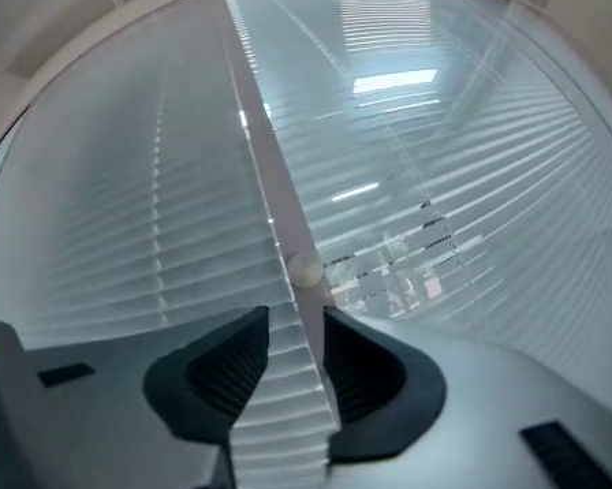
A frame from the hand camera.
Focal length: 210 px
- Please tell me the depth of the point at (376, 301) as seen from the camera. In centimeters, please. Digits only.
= 21.5
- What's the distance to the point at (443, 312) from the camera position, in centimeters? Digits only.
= 21.6
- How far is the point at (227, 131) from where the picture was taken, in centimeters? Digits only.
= 25.8
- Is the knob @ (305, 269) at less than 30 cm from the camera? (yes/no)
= Yes.
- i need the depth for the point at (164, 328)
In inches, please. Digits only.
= 8.3
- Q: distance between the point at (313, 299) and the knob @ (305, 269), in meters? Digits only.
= 0.029
